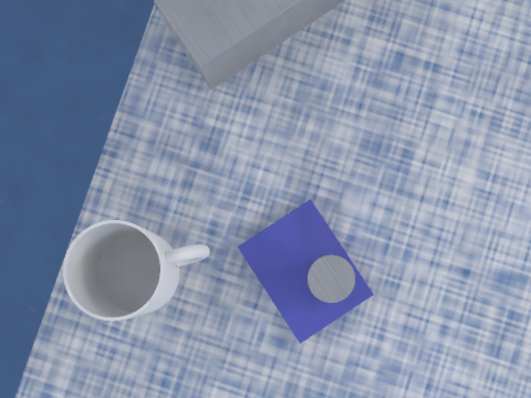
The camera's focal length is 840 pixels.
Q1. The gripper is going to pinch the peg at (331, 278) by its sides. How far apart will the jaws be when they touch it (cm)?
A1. 3.5 cm

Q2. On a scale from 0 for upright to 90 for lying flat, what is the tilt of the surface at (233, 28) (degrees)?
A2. 90 deg

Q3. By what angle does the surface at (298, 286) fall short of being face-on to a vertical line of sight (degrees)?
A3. 0 deg

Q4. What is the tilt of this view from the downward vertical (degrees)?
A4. 7 deg

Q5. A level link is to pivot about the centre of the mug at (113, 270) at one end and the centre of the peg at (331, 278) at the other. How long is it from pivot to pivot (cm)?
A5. 15.6 cm

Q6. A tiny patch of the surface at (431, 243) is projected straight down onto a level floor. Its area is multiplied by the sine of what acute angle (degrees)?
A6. 90 deg

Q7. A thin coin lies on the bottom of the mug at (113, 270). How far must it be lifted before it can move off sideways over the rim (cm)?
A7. 8.2 cm

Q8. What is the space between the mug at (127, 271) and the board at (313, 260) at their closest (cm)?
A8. 2.8 cm

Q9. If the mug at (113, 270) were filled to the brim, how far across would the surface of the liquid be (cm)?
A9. 6.7 cm

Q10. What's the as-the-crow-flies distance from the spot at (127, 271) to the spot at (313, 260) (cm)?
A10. 15.1 cm

